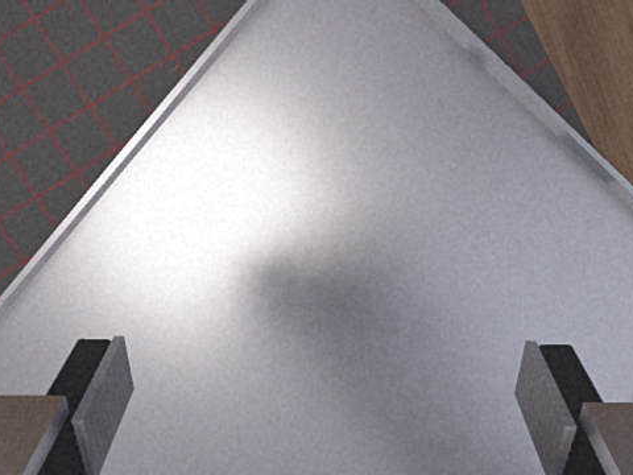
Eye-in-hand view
the tray @ 351,261 camera distance	25.7cm.
the spot at 30,185 distance from lens	25.3cm.
depth at the spot at 62,19	24.4cm.
distance camera to the spot at 570,300	26.1cm.
